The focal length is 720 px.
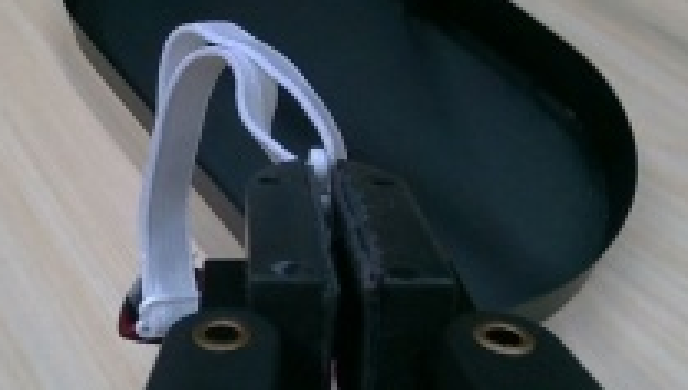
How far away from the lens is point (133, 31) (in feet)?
1.121

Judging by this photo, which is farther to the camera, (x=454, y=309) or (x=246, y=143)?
(x=246, y=143)

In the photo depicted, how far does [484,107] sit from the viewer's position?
0.321 m

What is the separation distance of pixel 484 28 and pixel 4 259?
23.0 centimetres

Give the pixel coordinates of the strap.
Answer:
(176,160)

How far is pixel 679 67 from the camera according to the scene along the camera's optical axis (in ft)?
1.133

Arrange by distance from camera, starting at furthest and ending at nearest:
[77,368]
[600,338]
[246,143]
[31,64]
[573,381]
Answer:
[31,64] → [246,143] → [600,338] → [77,368] → [573,381]

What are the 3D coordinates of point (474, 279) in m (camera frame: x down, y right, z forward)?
(0.031, 0.046, 0.274)

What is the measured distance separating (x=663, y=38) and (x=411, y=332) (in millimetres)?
326

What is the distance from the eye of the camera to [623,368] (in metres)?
0.260

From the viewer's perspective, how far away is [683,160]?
1.031 feet

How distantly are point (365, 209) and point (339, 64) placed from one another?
25.2 centimetres

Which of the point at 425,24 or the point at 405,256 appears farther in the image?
the point at 425,24

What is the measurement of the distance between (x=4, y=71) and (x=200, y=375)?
312mm

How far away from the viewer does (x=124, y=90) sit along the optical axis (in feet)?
0.980

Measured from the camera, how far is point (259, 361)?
0.066 meters

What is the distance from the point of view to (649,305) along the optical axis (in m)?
0.275

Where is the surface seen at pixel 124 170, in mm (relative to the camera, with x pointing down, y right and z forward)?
(-10, -94, 296)
